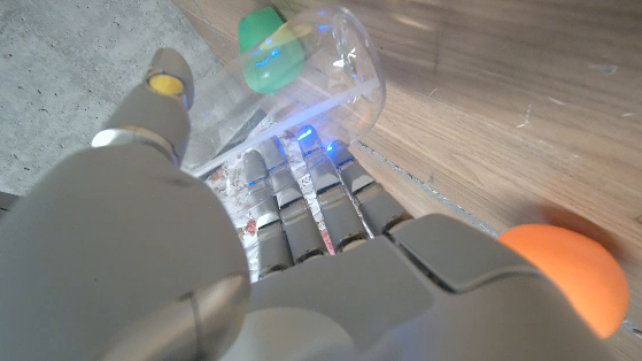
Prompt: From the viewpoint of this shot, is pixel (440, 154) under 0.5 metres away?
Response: yes

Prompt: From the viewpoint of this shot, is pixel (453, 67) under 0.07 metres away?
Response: no

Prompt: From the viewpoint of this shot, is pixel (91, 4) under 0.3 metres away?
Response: no

